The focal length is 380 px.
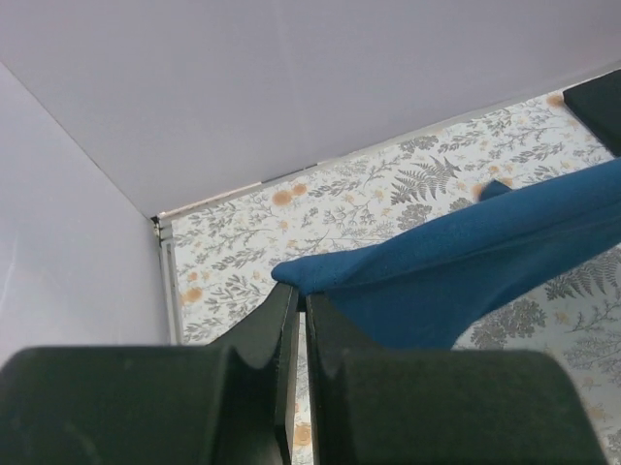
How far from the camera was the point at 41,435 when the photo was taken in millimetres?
29

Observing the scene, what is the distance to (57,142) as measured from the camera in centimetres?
56.1

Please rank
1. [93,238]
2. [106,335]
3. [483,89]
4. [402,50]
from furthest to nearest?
[483,89] → [402,50] → [93,238] → [106,335]

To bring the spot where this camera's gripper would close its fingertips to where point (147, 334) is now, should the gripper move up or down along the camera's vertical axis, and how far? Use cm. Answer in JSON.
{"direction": "down", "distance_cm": 14.3}

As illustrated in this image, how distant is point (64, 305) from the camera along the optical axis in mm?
440

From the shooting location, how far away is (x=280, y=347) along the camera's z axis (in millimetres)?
80

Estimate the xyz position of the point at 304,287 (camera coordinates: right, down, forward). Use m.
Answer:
(0.000, 0.017, 0.125)

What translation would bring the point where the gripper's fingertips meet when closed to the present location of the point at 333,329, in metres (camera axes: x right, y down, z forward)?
(0.008, 0.004, -0.060)

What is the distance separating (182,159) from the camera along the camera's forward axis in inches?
28.54

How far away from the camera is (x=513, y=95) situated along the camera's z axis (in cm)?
83.2

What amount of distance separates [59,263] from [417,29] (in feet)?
2.146

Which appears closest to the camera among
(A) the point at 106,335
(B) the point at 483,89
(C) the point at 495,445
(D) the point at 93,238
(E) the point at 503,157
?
(C) the point at 495,445

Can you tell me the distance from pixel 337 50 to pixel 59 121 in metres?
0.460

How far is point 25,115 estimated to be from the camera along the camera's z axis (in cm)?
50.5

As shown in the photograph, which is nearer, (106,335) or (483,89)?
(106,335)

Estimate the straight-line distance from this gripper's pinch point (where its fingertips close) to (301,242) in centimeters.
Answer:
56.8

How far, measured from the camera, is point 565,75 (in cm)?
83.1

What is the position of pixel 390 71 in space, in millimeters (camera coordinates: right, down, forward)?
(162, -304, 698)

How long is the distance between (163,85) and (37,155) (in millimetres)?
210

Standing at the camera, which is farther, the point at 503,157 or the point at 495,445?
the point at 503,157

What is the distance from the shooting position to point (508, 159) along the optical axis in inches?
28.84

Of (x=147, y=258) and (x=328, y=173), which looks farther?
(x=328, y=173)

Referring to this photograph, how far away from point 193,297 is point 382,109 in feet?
1.708

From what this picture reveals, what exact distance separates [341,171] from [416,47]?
0.869 ft

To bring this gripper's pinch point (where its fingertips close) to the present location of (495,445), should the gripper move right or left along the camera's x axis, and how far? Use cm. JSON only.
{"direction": "right", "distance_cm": 1.6}

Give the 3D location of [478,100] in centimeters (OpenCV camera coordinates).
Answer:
(38.2, -29.5, 82.0)

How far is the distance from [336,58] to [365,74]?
7.1 cm
